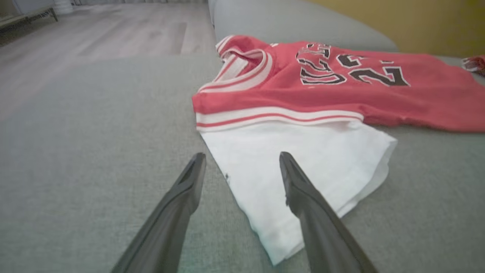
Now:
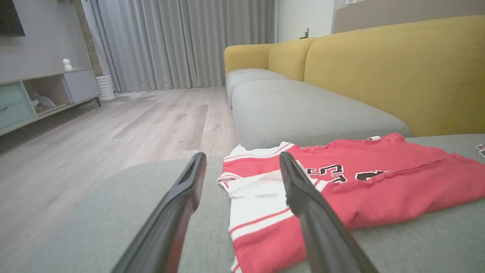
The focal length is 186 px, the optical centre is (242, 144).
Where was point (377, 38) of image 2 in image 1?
out of view
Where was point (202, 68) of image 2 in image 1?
out of view
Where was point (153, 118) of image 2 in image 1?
[122, 35]
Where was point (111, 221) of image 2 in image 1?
[71, 96]
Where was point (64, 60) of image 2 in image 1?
out of view
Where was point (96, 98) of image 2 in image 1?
[51, 11]
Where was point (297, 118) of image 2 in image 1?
[285, 26]
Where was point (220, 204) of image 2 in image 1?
[192, 81]
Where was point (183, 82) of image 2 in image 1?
out of view
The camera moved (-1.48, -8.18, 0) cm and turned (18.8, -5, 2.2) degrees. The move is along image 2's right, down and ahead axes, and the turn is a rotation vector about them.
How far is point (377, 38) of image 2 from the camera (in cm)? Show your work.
In image 1: out of view, so can't triangulate
Depth by eye ~ 80.5 cm
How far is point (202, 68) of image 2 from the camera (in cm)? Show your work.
In image 1: out of view, so can't triangulate
Depth by eye ~ 340.2 cm
